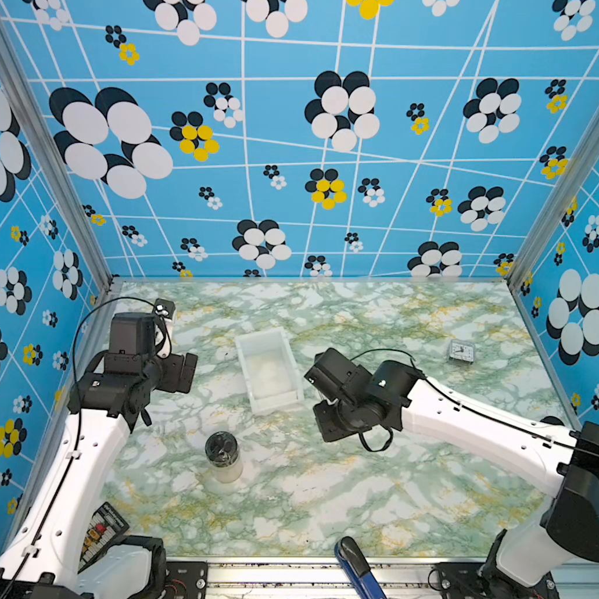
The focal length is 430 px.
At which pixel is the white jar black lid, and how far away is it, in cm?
(222, 449), 79.7 cm
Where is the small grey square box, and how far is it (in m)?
(463, 351), 1.041 m
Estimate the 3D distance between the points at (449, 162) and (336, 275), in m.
0.43
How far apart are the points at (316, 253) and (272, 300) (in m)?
0.19
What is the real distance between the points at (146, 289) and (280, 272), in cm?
38.6
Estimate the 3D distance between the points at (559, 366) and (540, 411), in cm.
17.5
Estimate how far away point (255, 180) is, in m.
1.03
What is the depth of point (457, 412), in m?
0.51
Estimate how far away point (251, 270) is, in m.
1.25
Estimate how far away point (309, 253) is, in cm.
121.0
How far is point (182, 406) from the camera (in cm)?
97.8
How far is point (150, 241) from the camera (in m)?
1.18
